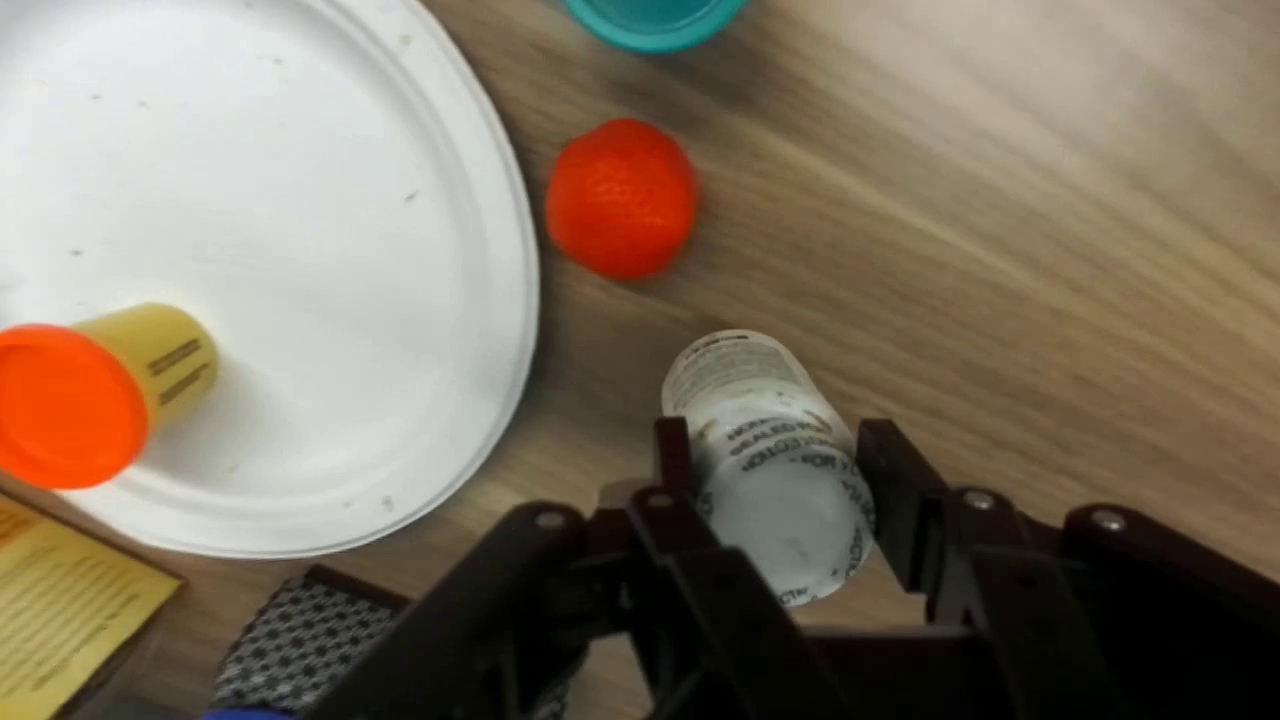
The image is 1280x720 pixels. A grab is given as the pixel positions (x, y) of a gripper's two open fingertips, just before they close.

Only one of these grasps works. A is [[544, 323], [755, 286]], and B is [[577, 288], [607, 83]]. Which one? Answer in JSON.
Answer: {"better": "B", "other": "misses"}

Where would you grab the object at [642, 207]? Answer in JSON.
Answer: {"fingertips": [[528, 143], [712, 247]]}

